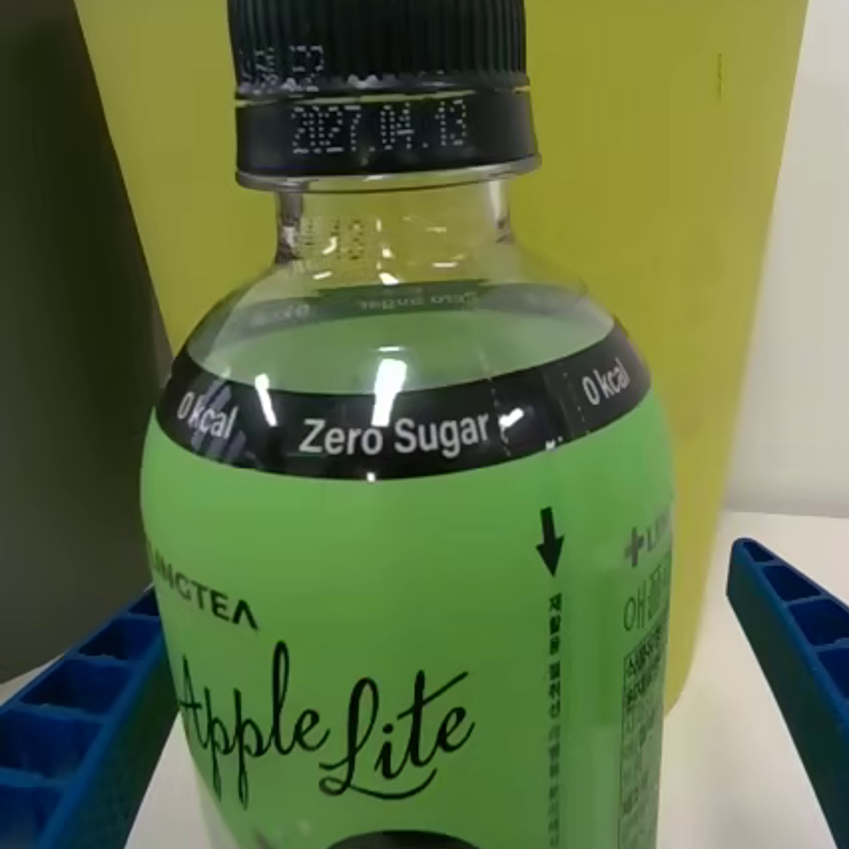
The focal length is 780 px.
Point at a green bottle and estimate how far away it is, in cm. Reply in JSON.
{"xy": [409, 547], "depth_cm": 6.7}
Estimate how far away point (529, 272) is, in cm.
8.5
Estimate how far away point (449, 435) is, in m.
0.07
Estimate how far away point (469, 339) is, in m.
0.07
